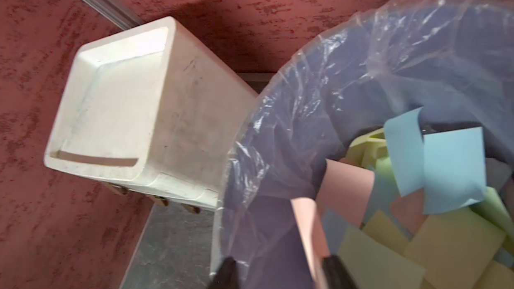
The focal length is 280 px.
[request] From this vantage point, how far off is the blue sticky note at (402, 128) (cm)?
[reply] The camera is 26.6cm from the blue sticky note at (402, 128).
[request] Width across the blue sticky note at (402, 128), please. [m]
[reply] About 0.033m.
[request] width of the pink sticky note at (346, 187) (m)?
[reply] I'd say 0.047m.
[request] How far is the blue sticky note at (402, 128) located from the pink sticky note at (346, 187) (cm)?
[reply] 7.5cm or so.
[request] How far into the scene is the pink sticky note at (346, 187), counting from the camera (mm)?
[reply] 273mm, roughly.
